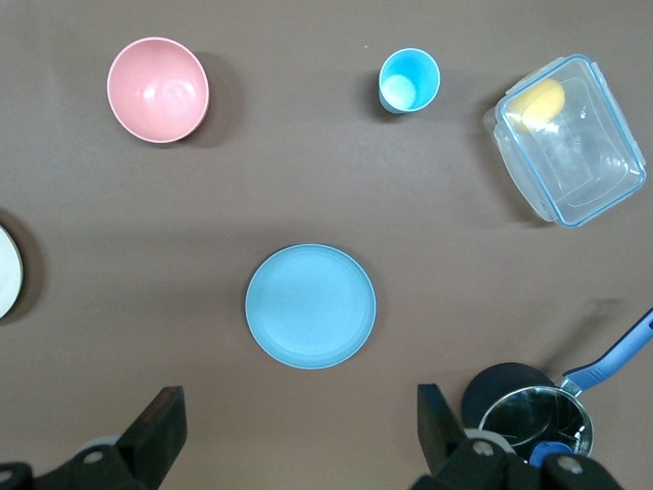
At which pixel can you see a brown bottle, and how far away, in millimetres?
No brown bottle in view
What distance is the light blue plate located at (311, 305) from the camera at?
620mm
